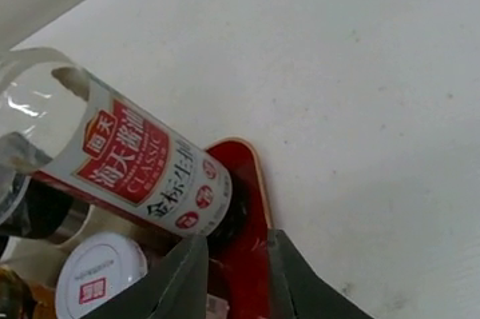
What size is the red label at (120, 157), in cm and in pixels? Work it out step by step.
True span: about 4.4 cm
Edge pixels: (105, 188), (141, 116)
Span in pixels = sqrt((141 - 105)^2 + (188 - 116)^2) = 80 px
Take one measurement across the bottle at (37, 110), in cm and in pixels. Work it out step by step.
True span: about 6.0 cm
Edge pixels: (10, 166), (64, 57)
Span in pixels = sqrt((64 - 10)^2 + (166 - 57)^2) = 122 px
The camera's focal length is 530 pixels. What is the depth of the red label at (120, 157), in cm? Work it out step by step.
Depth = focal length * true span / span in pixels = 530 * 4.4 / 80 = 29.1 cm
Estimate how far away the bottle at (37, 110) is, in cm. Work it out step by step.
Depth = focal length * true span / span in pixels = 530 * 6.0 / 122 = 26.1 cm
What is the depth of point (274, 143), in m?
0.389
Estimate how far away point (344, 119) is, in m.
0.365
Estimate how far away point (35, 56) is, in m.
0.254
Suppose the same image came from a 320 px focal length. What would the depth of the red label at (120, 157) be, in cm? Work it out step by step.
Depth = focal length * true span / span in pixels = 320 * 4.4 / 80 = 17.6 cm
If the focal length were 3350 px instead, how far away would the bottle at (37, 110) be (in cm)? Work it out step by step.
Depth = focal length * true span / span in pixels = 3350 * 6.0 / 122 = 164.8 cm
